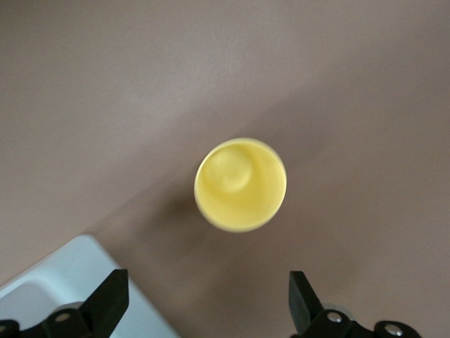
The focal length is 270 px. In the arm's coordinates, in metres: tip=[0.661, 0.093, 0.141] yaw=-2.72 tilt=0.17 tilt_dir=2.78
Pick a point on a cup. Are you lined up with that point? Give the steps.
Cup: at (240, 184)
Spot straight below the gripper: (202, 201)
Error right in the picture ~ 0.042 m
Error up in the picture ~ 0.018 m
Picture right, in the arm's axes = (cos(yaw), sin(yaw)) = (cos(-2.72), sin(-2.72)) = (-0.912, -0.409)
Picture up, in the arm's axes = (-sin(yaw), cos(yaw)) = (0.409, -0.912)
Move = error right * picture right + error up * picture up = 0.042 * (-0.912, -0.409) + 0.018 * (0.409, -0.912) = (-0.031, -0.034) m
Target = tip + move = (0.661, 0.093) + (-0.031, -0.034) = (0.630, 0.059) m
Length of the move = sqrt((-0.031)**2 + (-0.034)**2) = 0.046 m
Lined up (within 0.02 m)? 0.046 >= 0.02, so no
